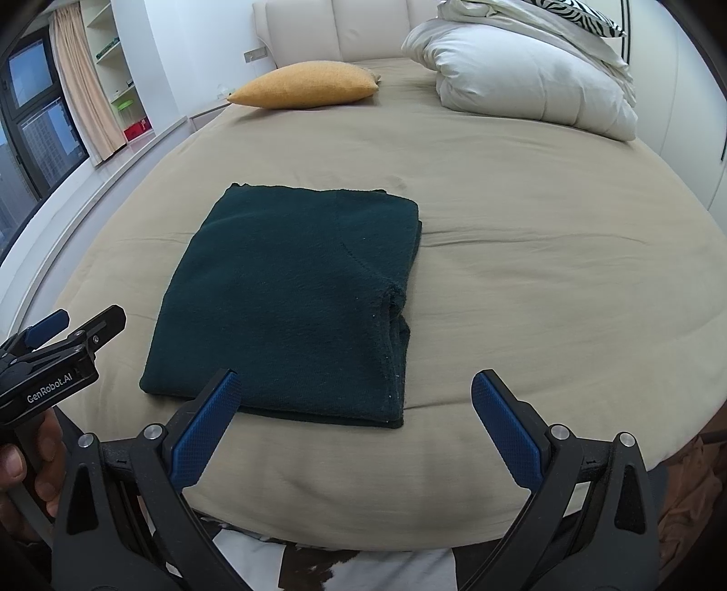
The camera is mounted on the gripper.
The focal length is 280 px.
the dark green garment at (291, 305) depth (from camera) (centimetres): 23.6
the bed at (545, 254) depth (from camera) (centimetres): 25.6
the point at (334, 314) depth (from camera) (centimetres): 22.8
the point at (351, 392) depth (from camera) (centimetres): 19.3
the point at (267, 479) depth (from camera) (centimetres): 16.2
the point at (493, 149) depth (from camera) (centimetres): 40.3
